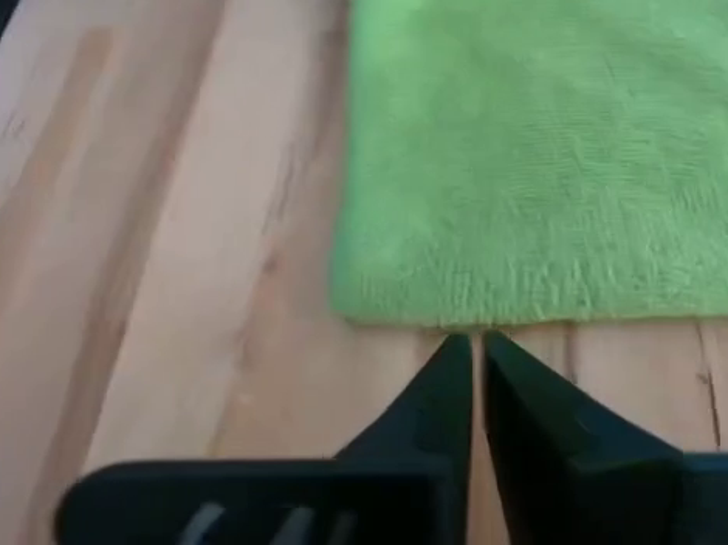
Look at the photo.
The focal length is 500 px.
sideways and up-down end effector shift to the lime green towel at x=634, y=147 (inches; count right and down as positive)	(2.0, -1.5)
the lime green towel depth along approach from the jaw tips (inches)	2.1
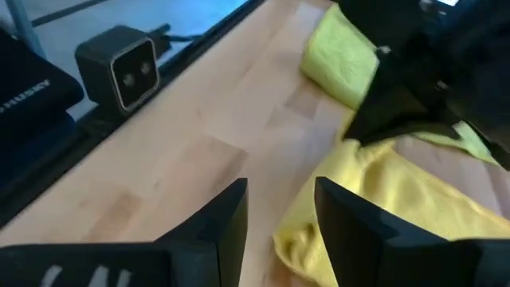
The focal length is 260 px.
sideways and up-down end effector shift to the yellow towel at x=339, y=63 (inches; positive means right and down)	(3.6, -1.5)
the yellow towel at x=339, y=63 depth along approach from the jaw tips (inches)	9.3
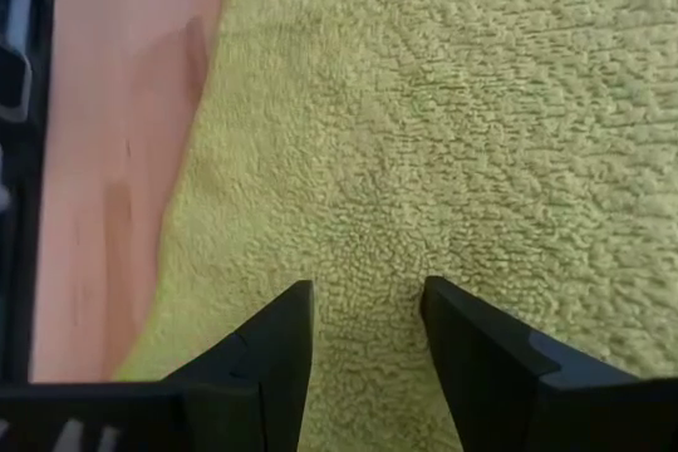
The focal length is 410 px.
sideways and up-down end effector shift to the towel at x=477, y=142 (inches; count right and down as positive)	(1.2, -1.5)
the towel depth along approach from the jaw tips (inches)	0.7
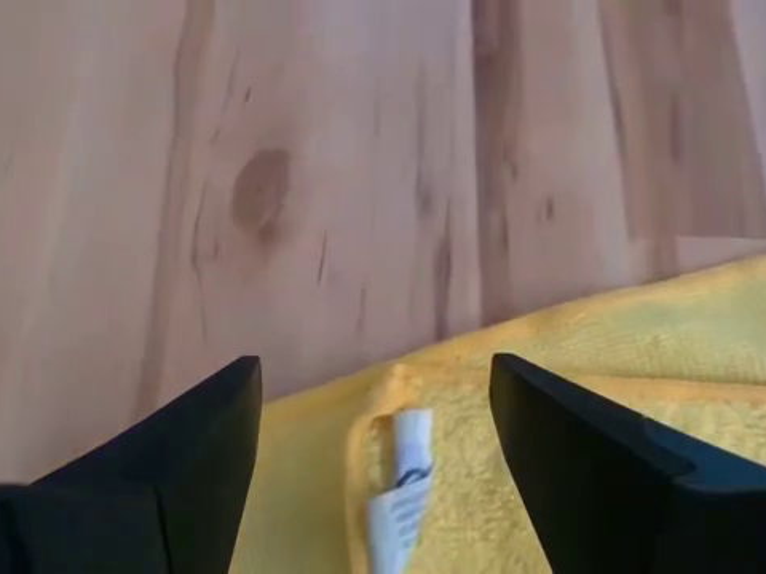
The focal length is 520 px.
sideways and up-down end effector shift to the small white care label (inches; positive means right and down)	(0.3, 1.6)
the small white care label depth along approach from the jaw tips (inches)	0.2
